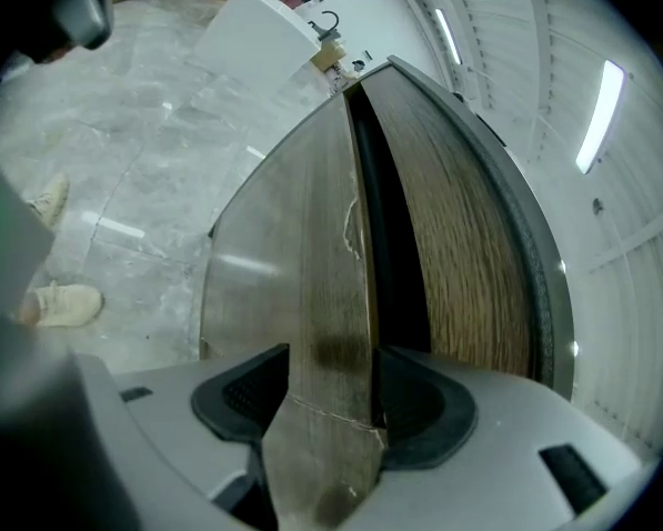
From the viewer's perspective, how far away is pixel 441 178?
83mm

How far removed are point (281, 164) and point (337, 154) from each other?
3.79 inches

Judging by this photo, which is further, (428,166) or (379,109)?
(379,109)

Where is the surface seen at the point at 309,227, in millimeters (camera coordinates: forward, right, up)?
(135, -18, 32)

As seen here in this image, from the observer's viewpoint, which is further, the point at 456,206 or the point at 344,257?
the point at 344,257

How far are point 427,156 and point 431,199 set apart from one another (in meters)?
0.04

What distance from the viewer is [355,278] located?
0.346 ft

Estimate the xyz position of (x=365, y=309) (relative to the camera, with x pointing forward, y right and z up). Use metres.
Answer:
(0.099, 0.021, -0.027)

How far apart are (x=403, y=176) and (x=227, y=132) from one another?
111.4 cm

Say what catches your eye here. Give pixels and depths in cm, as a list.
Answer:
- cabinet door (331, 276): 11.5 cm

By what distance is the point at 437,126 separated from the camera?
8.7 cm

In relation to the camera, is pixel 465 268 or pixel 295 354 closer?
pixel 465 268

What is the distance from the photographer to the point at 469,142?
0.07 meters

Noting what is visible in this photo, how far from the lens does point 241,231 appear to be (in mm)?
227

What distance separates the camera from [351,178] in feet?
0.40

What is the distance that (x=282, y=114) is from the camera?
3.580 ft

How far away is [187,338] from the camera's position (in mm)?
464

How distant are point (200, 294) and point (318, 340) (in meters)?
0.65
